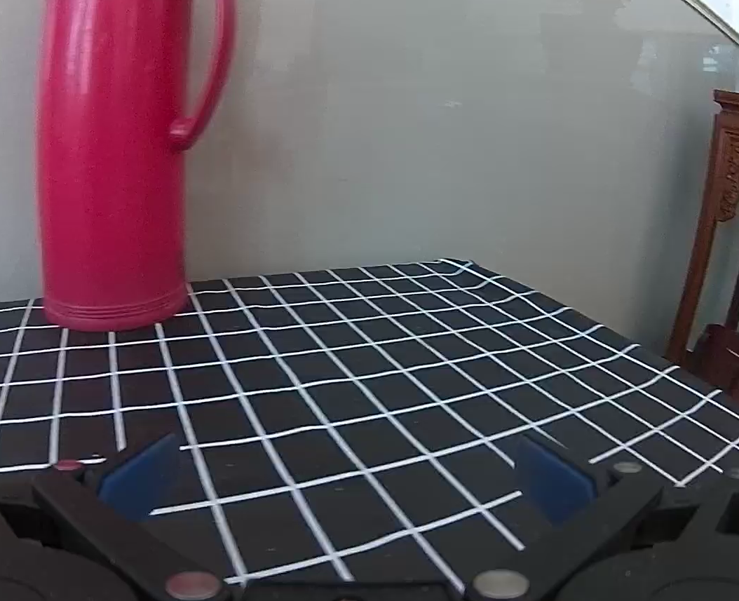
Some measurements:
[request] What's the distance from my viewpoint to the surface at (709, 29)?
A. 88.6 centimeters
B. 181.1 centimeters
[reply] A.
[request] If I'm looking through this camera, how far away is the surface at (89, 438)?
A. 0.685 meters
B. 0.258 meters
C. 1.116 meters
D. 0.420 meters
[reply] B.
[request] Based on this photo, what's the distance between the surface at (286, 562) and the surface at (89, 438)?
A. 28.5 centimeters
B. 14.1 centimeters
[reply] B.
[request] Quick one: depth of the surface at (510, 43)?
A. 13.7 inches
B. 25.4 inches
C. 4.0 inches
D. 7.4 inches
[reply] B.
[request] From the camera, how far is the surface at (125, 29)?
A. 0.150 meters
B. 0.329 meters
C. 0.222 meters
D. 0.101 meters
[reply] B.
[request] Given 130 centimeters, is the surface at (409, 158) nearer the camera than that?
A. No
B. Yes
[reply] B.
